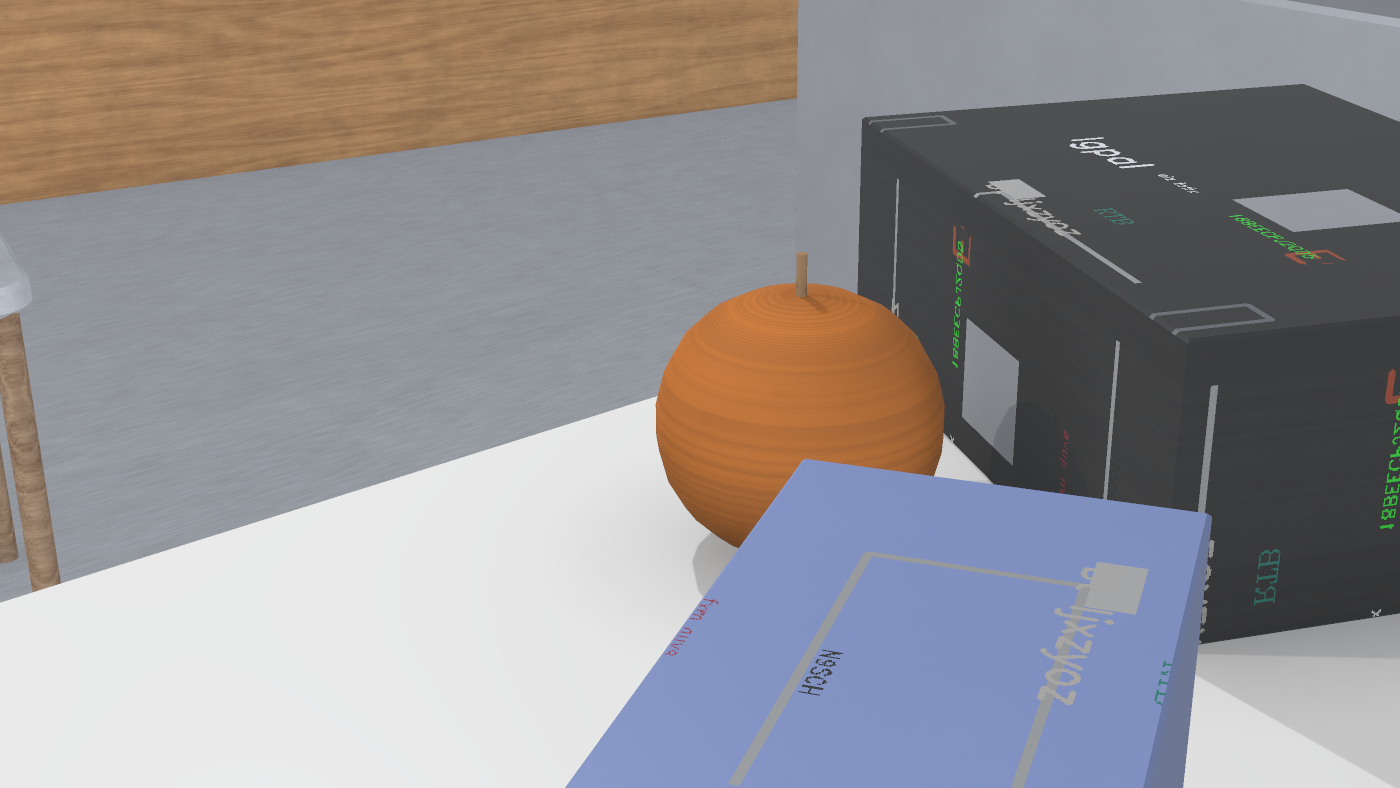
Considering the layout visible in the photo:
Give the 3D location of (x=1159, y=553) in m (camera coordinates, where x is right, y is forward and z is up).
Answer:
(0.070, 0.288, -0.024)

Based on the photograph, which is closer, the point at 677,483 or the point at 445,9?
the point at 677,483

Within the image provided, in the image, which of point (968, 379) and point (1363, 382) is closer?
point (1363, 382)

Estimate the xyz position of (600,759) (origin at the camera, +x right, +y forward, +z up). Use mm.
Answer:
(-13, 237, -46)

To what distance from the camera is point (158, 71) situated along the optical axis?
144.38 inches

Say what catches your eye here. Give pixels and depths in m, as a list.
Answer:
- box [1167,321]: 0.390 m

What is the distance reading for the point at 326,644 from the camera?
0.41m

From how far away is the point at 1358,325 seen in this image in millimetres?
390

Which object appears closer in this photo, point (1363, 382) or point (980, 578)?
point (980, 578)

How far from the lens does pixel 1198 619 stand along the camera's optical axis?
0.30m

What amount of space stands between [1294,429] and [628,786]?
216 millimetres

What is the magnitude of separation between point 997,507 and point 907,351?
13.0 cm

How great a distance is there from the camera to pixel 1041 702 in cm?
24.8

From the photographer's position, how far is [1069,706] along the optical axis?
0.25m

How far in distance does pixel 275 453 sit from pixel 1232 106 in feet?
6.88

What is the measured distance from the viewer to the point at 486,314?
9.909 ft

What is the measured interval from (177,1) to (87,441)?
136.8 centimetres

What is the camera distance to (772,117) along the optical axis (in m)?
4.20
